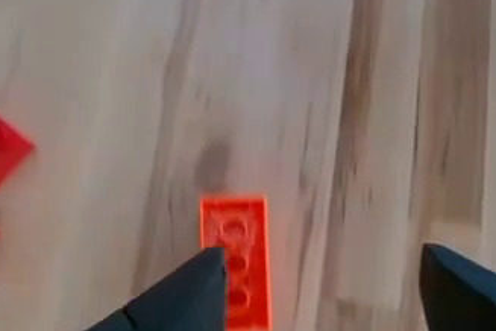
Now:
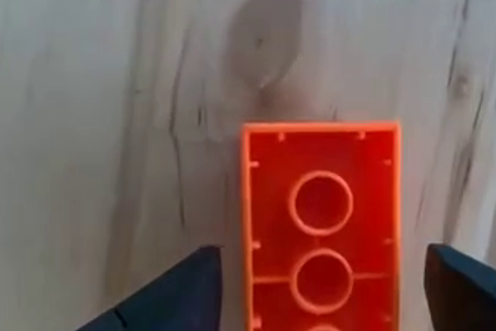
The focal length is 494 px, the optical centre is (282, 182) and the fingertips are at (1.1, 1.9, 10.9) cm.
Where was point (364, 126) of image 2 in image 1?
[250, 198]
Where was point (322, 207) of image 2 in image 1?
[235, 237]
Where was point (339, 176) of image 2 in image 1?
[242, 224]
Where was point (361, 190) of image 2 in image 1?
[251, 230]
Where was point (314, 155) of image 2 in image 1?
[232, 214]
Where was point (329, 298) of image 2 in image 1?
[239, 274]
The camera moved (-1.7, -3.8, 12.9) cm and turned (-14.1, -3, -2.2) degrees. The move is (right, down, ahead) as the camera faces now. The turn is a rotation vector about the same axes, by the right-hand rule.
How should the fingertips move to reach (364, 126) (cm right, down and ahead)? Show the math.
In image 1: (250, 198)
Lens distortion: small
Corrected for the turn = (250, 198) rotated by (14.1, 3, 2.2) degrees = (277, 74)
Shift in x = 277 - 364 = -87 px
Pixels from centre = 277 - 282 = -5 px
Depth = (focal length * move right - pixels from centre * move ahead) / shift = (494 * (-1.7) - (-5) * 12.9) / (-87) = (-839.8 - (-64.5)) / (-87) = -775.3 / (-87) = 8.9 cm
Right of the camera = (x - centre x) * depth / focal length = (364 - 282) * 8.9 / 494 = 1.5 cm
Down from the camera = (y - centre y) * depth / focal length = (126 - 182) * 8.9 / 494 = -1.0 cm
Offset = (right, down, depth) - fingertips = (1.5, -1.0, 8.9) - (1.1, 1.9, 10.9) = (0.4, -2.9, -2.0) cm
Would the fingertips close on that exact spot? no
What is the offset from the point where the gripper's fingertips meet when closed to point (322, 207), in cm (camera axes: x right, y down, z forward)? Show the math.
In image 1: (235, 237)
Lens distortion: small
Corrected for the turn = (235, 237) rotated by (14.1, 3, 2.2) degrees = (261, 113)
Shift in y = 113 - 207 = -94 px
Pixels from centre = 113 - 182 = -69 px
Depth = (focal length * move down - pixels from centre * move ahead) / shift = (494 * (-3.8) - (-69) * 12.9) / (-94) = (-1877.2 - (-890.1)) / (-94) = -987.1 / (-94) = 10.5 cm
Right of the camera = (x - centre x) * depth / focal length = (322 - 282) * 10.5 / 494 = 0.9 cm
Down from the camera = (y - centre y) * depth / focal length = (207 - 182) * 10.5 / 494 = 0.5 cm
Offset = (right, down, depth) - fingertips = (0.9, 0.5, 10.5) - (1.1, 1.9, 10.9) = (-0.2, -1.4, -0.4) cm
Would the fingertips close on that exact spot? maybe
